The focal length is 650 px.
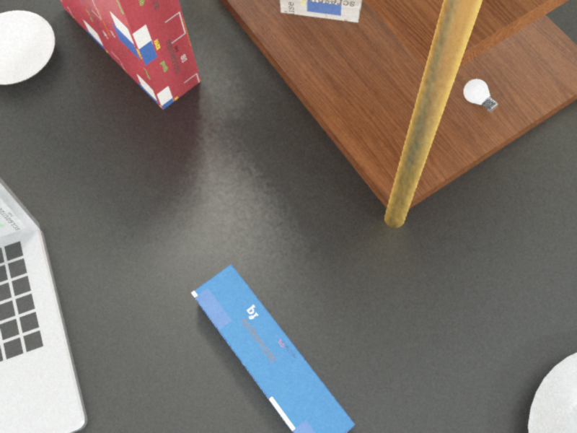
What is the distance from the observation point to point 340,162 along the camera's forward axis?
67.8cm

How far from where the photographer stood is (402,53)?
70.5cm

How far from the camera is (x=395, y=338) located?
0.61 meters

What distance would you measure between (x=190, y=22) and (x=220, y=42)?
0.153ft

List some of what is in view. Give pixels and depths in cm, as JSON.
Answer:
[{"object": "box", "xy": [270, 356], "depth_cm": 56.8}, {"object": "bulb", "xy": [479, 94], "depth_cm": 65.9}]

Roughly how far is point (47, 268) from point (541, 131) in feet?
1.72

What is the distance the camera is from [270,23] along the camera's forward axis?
0.73m

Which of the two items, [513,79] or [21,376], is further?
[513,79]

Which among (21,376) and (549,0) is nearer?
(549,0)

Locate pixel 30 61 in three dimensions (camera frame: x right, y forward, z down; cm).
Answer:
(-29.2, 73.5, -17.5)

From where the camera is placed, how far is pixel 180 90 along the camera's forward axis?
27.81 inches

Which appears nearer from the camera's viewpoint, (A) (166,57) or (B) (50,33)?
(A) (166,57)

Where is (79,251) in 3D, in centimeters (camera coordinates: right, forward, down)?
(-20.9, 65.1, 3.5)

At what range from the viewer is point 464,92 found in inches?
26.39

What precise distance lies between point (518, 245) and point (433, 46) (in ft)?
1.02

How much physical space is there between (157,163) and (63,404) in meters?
0.26

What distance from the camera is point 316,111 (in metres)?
0.68

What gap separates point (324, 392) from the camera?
555 millimetres
